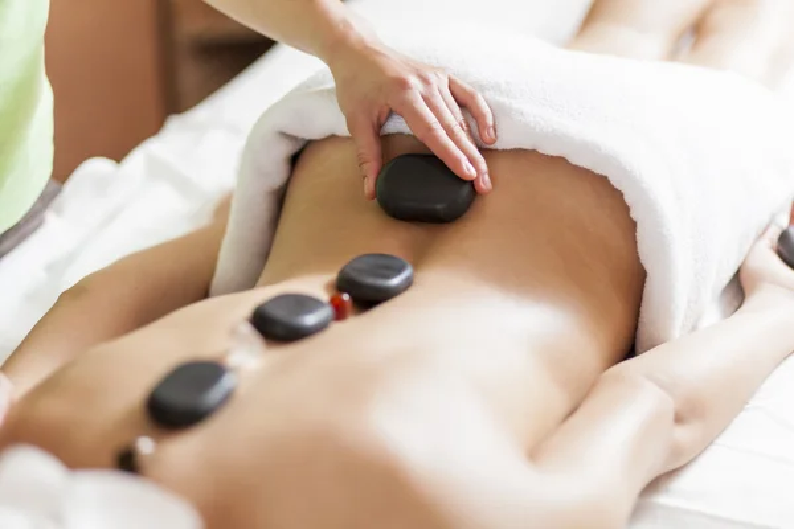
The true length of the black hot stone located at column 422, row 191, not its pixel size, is 0.08 m.
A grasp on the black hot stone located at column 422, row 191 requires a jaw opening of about 0.06 m.
